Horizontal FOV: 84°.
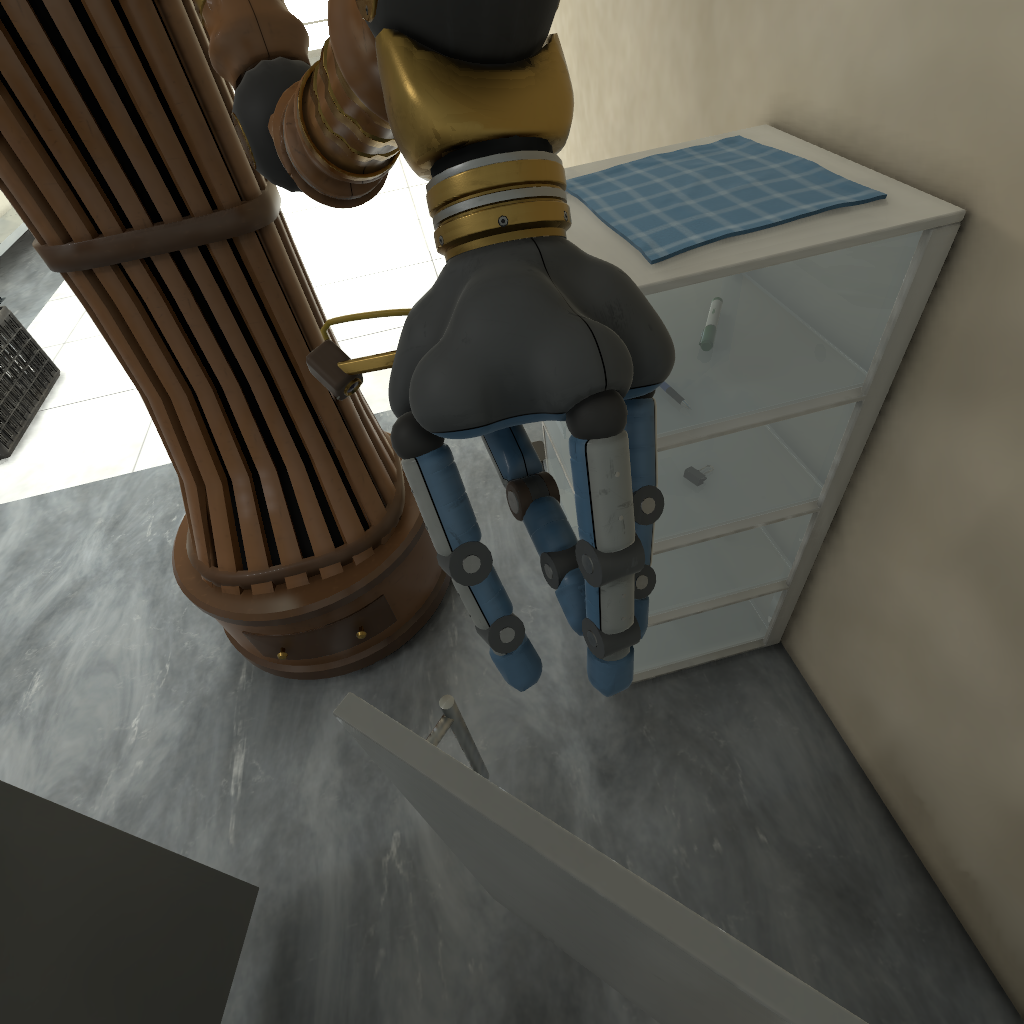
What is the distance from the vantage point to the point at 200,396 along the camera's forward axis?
104.4 cm

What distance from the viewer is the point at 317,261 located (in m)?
2.98

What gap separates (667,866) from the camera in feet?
3.18

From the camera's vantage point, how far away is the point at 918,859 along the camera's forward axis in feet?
3.06

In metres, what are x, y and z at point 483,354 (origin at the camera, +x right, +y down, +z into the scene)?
(-0.010, -0.058, 0.207)

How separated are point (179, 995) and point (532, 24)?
43.26 inches

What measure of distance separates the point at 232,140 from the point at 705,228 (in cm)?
70.9

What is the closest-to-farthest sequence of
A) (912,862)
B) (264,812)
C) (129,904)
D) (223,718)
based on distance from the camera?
(129,904) < (912,862) < (264,812) < (223,718)

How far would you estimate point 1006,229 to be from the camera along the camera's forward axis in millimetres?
548

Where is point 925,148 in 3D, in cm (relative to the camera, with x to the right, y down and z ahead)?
(44.7, -39.3, 60.9)

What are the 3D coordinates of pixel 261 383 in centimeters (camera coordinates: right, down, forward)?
(-46.8, -24.0, 105.2)

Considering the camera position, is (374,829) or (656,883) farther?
(374,829)

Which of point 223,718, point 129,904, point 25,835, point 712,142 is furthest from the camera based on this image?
point 223,718

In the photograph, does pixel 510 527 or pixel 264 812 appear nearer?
pixel 264 812

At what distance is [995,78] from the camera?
1.720ft

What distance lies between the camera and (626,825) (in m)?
1.02

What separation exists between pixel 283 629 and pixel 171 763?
1.335 feet

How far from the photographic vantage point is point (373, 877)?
101.4 centimetres

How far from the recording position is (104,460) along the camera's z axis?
6.560ft

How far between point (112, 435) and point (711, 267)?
228.6 cm

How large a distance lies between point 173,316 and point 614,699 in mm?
1093

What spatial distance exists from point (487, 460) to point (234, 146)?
3.390ft

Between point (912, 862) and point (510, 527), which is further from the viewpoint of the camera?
point (510, 527)
